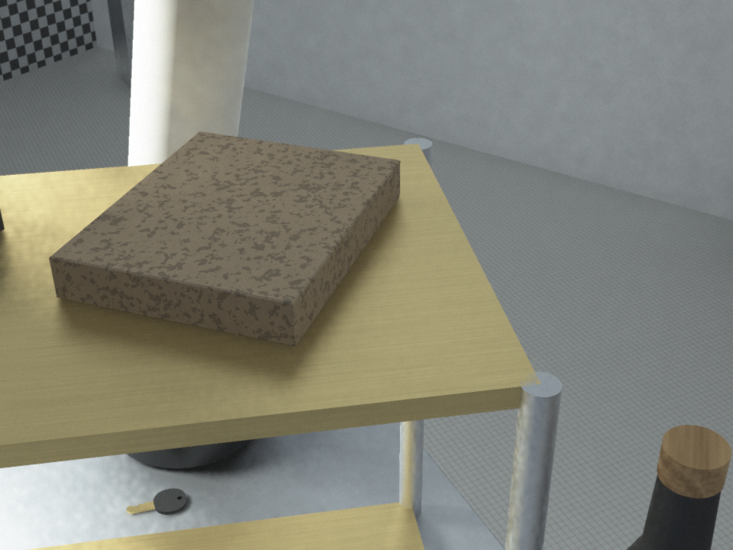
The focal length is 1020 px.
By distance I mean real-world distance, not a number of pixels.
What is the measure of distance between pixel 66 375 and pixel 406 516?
1.394 feet

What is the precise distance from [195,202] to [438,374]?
0.174 metres

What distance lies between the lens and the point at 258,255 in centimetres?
49.8

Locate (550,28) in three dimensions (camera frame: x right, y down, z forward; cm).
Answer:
(57.3, -76.9, 319.2)

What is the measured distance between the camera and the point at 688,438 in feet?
1.518

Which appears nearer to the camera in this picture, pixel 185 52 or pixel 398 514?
pixel 185 52

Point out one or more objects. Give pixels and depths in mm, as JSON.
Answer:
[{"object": "box", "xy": [232, 236], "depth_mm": 515}]

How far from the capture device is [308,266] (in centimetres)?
48.9

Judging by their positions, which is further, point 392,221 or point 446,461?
point 446,461

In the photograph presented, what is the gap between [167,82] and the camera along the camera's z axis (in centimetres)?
69.1

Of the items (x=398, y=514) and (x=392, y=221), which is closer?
(x=392, y=221)

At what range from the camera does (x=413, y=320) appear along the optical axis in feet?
1.619

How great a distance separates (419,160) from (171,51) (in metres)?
0.182

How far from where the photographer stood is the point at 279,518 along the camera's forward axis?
819mm

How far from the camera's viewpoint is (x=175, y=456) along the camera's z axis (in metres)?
0.874

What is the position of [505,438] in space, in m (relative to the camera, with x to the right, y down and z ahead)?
(0.308, 0.364, 2.271)

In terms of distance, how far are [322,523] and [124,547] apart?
0.509 feet

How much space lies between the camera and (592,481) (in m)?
2.154
